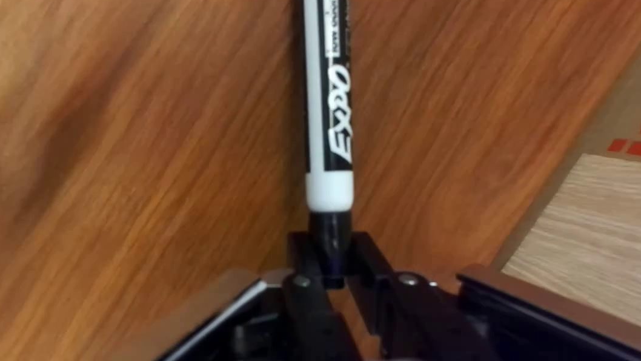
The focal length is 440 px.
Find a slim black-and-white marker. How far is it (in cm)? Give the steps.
Position in the image: (326, 161)
Opposite edges: (306, 133), (352, 131)
Apparent span = √((352 - 306)² + (133 - 131)²) = 46 px
Physical span ≈ 1.5 cm
Distance from the camera = focal length · physical span / apparent span = 440 · 1.5 / 46 = 14.3 cm
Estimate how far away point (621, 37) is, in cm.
20.0
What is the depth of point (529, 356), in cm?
10.6
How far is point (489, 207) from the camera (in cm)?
20.6
